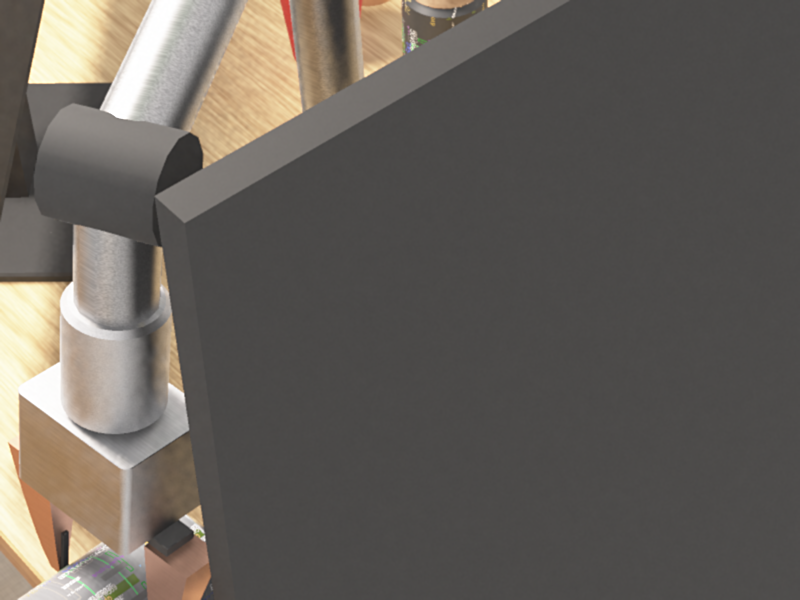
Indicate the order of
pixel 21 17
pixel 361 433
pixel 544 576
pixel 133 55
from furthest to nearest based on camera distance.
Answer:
pixel 21 17
pixel 544 576
pixel 361 433
pixel 133 55

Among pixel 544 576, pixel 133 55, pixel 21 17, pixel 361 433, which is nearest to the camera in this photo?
pixel 133 55

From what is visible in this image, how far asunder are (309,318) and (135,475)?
128 millimetres

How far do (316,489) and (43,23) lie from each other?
850 millimetres

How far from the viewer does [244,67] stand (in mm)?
1634

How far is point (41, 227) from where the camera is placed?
1.495 m

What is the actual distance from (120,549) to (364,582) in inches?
5.71

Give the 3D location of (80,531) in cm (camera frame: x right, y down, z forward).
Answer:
(-21.4, 15.5, 131.1)

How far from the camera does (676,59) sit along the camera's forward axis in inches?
36.90

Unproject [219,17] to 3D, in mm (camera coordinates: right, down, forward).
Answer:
(-83, -129, 896)

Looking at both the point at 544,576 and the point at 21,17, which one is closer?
the point at 544,576

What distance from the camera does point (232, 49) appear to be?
1.650 meters

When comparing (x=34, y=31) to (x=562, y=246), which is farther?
(x=34, y=31)

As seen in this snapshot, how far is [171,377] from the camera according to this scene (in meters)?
1.403

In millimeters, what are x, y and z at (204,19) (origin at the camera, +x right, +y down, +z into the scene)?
(-89, -127, 889)

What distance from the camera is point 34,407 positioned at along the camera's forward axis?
937 millimetres

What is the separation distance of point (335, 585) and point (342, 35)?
319 millimetres

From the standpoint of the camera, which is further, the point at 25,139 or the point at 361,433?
the point at 25,139

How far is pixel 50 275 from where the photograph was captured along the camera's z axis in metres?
1.462

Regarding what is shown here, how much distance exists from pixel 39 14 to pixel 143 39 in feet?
2.178

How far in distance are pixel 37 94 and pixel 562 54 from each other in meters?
0.820

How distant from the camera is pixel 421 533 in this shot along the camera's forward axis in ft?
3.403

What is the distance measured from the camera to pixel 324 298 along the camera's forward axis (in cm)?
85.3
